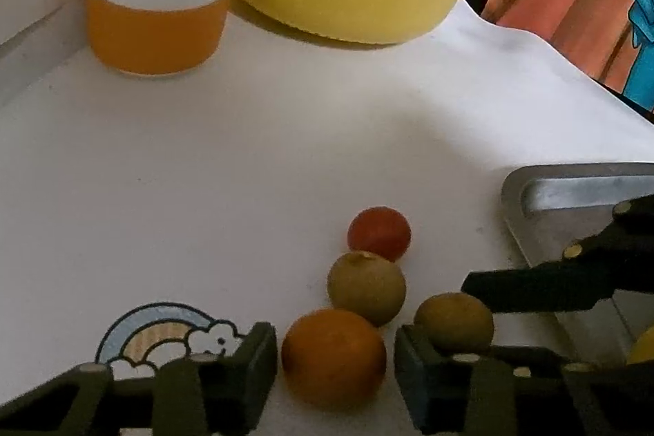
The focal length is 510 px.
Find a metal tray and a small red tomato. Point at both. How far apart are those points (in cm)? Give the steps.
Metal tray: pixel (545, 194), depth ≈ 25.8 cm
Small red tomato: pixel (379, 232), depth ≈ 19.3 cm
Gap across the image ≈ 9.8 cm
Depth gap = 25.8 - 19.3 = 6.5 cm
Straight-line distance = √(gap across the image² + depth gap²) = √(9.8² + 6.5²) = 11.8 cm
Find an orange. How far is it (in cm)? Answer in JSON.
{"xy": [334, 358], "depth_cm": 14.8}
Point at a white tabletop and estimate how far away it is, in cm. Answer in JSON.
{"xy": [206, 177], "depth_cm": 21.2}
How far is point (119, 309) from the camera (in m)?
0.16
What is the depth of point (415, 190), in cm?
24.5
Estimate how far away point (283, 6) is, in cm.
28.6
